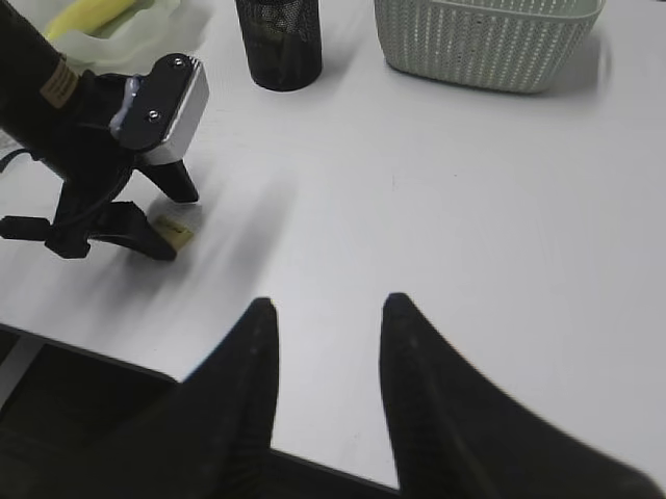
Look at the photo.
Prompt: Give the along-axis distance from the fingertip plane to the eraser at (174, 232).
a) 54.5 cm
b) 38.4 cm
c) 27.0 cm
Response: c

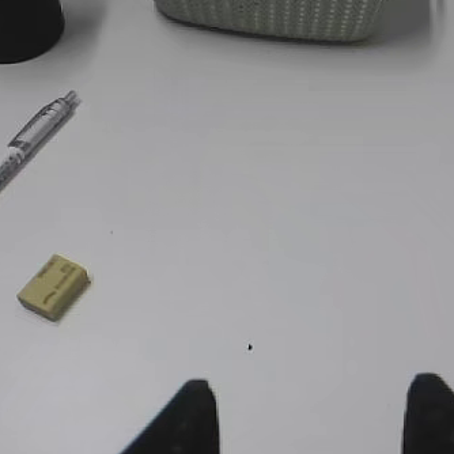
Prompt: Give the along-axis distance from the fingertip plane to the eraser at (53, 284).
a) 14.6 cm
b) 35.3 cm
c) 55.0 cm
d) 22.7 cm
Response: d

